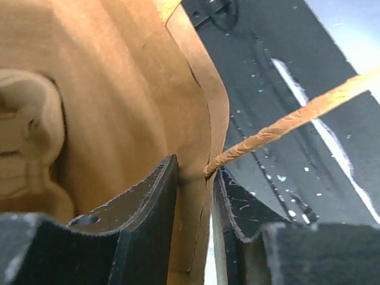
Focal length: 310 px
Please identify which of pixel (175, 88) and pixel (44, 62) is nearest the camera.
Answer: Pixel (175, 88)
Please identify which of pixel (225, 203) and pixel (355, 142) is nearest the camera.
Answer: Pixel (225, 203)
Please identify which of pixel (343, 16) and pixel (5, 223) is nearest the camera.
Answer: Pixel (5, 223)
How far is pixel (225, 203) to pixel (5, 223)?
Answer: 8 centimetres
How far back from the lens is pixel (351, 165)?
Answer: 26 centimetres
